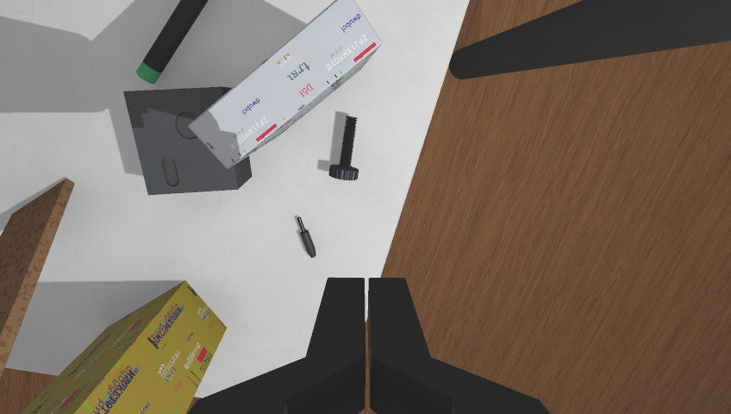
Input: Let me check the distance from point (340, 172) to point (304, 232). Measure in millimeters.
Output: 67
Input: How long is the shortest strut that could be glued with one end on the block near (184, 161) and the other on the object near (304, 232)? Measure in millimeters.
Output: 51
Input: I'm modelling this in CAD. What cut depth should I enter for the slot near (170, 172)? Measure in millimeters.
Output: 3
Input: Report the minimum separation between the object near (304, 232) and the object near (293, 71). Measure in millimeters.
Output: 71
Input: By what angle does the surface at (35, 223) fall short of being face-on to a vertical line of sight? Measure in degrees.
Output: 60
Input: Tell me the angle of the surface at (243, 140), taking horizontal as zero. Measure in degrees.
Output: 0
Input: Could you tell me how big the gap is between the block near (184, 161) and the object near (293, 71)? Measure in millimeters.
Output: 14
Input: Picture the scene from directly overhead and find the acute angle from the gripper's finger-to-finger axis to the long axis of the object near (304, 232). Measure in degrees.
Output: 73
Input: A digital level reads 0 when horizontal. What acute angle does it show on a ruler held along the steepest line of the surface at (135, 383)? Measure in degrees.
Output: 90
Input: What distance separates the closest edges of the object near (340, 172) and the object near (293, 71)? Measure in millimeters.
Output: 20
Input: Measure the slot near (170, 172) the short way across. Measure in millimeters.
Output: 9
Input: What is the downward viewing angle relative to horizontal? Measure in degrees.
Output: 72
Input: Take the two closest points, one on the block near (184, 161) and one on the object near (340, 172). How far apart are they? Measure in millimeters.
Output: 65
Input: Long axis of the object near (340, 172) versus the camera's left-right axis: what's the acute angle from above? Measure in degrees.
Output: 81
